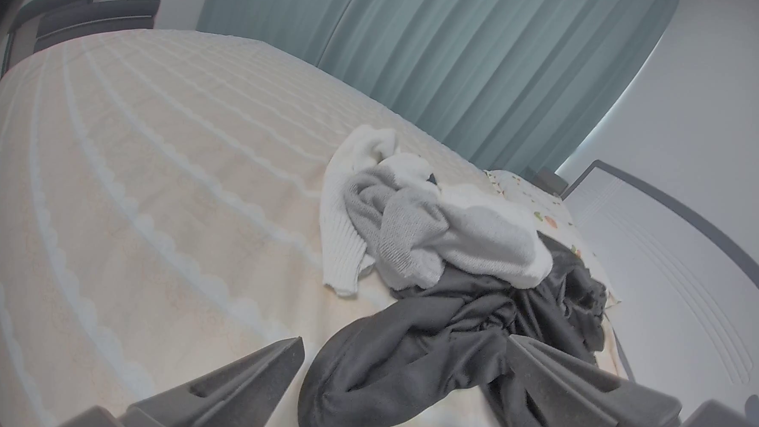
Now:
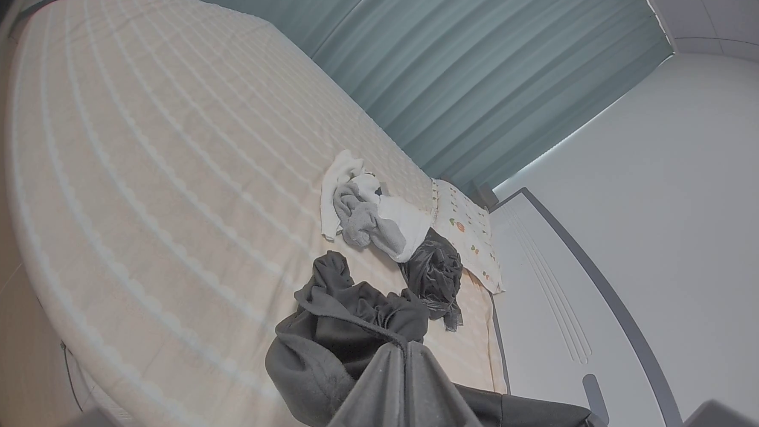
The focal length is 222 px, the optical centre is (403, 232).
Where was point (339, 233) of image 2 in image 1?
[368, 274]
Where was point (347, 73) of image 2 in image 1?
[359, 76]
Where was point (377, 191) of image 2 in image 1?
[431, 179]
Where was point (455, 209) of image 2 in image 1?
[533, 200]
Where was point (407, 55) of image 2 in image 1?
[419, 39]
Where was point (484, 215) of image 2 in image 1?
[560, 203]
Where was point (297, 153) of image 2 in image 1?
[280, 140]
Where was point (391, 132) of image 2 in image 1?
[423, 126]
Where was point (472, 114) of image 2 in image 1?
[511, 88]
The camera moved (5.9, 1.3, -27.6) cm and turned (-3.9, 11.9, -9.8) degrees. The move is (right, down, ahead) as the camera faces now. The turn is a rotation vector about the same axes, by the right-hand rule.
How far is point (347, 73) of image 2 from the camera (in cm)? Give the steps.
In image 1: (359, 76)
Lens distortion: too large to triangulate
Estimated depth ≈ 137.1 cm
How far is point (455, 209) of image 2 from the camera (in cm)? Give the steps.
In image 1: (533, 200)
Lens distortion: too large to triangulate
Estimated depth ≈ 104.3 cm
